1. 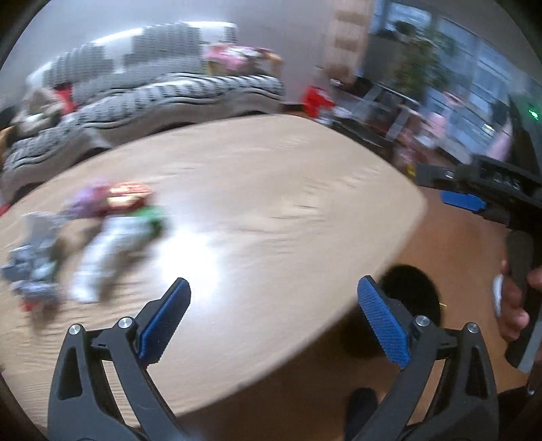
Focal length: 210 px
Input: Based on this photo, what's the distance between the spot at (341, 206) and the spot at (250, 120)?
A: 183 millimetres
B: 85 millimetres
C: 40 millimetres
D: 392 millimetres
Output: D
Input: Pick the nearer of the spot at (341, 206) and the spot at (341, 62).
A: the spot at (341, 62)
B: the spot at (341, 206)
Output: B
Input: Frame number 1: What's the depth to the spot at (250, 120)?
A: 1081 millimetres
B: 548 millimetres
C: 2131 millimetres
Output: B
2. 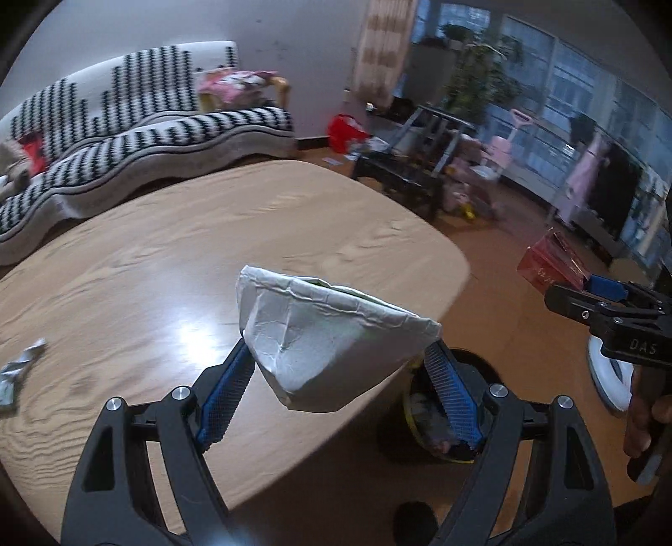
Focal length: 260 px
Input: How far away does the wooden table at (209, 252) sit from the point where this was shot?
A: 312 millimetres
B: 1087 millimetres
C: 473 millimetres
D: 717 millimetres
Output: A
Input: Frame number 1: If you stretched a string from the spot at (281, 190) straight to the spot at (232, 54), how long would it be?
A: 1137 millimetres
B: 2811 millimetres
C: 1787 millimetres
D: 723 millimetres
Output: A
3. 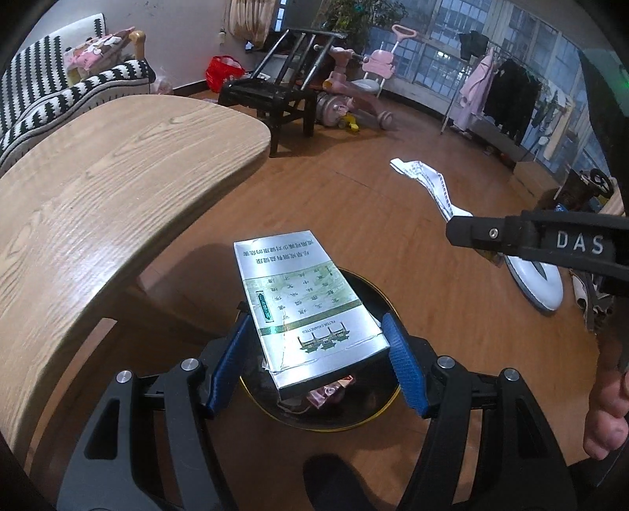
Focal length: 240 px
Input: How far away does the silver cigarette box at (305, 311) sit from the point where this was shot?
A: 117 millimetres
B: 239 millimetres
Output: A
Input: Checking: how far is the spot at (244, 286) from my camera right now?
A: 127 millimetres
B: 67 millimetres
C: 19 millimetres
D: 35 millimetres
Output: A
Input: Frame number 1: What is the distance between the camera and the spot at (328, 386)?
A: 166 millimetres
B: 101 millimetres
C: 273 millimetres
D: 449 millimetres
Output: D
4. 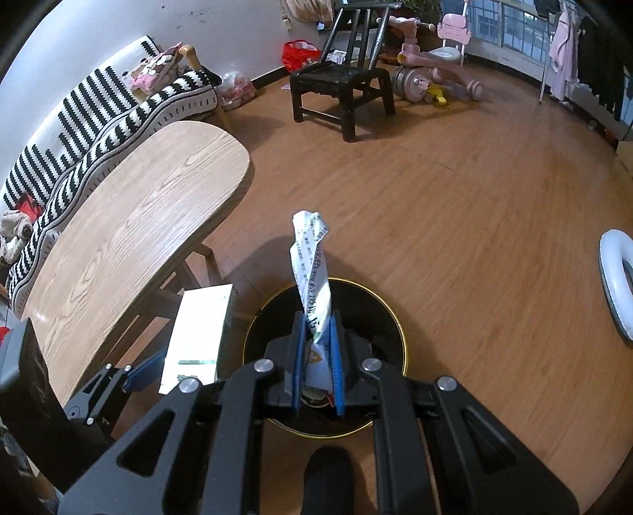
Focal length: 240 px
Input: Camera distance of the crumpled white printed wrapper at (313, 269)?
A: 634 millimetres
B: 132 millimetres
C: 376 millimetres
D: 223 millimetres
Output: B
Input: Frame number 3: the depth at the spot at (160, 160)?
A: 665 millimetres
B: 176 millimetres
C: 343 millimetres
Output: B
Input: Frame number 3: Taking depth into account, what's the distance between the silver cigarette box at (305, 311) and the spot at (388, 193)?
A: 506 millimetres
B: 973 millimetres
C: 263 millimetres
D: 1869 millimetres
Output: B
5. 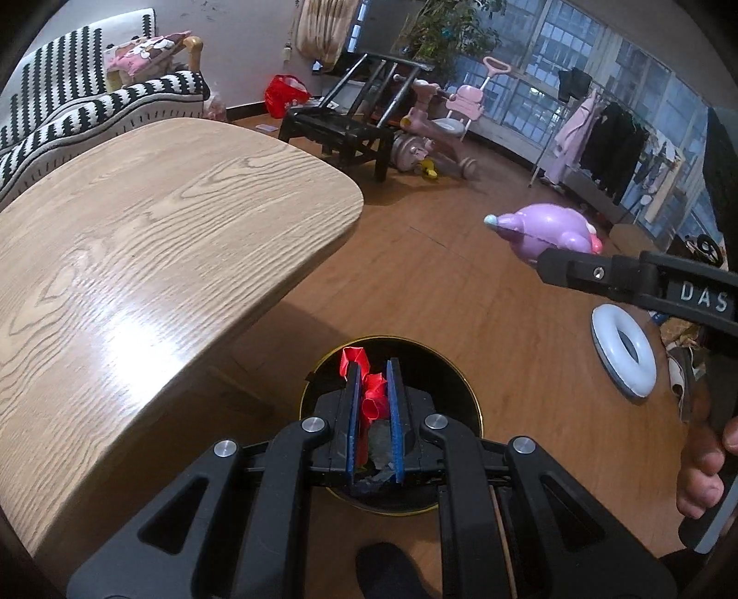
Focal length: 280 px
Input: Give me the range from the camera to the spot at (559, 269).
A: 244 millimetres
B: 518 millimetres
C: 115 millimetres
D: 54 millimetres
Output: C
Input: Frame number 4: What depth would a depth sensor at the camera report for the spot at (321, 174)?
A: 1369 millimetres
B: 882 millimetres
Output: B
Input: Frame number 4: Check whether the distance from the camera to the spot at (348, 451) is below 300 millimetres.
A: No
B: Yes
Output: A
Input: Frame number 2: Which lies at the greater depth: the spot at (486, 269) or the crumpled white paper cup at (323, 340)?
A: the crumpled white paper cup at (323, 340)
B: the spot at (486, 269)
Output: B
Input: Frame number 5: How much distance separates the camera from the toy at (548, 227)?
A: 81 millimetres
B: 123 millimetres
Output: B
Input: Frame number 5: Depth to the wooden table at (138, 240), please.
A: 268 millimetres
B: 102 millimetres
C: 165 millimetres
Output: C
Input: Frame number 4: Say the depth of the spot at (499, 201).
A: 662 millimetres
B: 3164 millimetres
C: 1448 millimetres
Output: A
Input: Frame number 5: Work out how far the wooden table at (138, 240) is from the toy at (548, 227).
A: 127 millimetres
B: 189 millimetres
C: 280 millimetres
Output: C
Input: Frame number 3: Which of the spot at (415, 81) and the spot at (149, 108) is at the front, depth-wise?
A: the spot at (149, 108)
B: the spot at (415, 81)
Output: A
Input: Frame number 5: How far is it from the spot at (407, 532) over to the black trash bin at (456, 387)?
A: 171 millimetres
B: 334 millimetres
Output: B
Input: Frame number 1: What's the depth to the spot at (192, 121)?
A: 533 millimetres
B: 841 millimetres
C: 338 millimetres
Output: B
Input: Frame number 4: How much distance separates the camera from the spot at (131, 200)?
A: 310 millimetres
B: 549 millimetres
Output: A
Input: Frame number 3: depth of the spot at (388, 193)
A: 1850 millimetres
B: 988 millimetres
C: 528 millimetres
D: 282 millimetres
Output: B
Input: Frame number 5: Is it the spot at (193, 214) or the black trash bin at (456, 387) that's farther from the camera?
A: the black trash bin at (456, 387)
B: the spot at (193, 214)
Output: A
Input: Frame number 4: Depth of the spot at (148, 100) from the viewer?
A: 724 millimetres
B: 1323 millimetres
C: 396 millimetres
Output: A
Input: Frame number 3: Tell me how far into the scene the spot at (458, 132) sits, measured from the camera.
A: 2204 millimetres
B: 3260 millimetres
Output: A
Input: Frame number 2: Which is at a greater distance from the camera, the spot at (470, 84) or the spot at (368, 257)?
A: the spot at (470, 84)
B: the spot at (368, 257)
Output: A
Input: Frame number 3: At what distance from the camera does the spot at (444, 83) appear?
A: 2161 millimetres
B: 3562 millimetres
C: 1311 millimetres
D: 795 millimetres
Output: A
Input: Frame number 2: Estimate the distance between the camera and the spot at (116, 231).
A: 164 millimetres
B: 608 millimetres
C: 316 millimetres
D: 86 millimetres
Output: C
